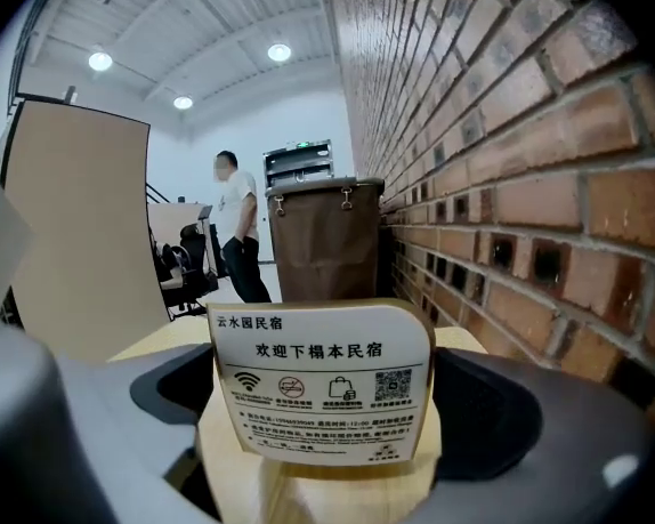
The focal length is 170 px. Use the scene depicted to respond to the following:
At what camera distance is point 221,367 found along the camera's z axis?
79 millimetres

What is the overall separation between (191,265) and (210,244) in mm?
1998

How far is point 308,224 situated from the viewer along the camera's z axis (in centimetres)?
54.5

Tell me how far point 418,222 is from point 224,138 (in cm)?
583.8

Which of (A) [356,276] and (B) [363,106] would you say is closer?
(A) [356,276]

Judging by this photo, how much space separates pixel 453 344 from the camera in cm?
20.6

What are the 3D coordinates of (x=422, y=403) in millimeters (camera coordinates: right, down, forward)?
(50, 73, 67)

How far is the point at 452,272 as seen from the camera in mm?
288

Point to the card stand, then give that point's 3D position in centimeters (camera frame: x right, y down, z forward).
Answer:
[322, 376], at (-0.2, 5.5, 7.3)

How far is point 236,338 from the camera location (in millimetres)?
78

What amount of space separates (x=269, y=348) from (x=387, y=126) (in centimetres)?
87.7

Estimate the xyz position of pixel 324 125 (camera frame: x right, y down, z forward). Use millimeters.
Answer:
(-56, -3418, 3643)

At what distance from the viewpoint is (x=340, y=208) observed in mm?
517

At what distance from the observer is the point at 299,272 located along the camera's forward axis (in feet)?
1.909

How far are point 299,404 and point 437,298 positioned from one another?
37.6 centimetres

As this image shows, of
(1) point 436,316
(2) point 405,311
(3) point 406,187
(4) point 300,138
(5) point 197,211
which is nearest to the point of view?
(2) point 405,311

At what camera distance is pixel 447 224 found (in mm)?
297

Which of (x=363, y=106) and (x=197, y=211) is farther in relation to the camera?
(x=197, y=211)
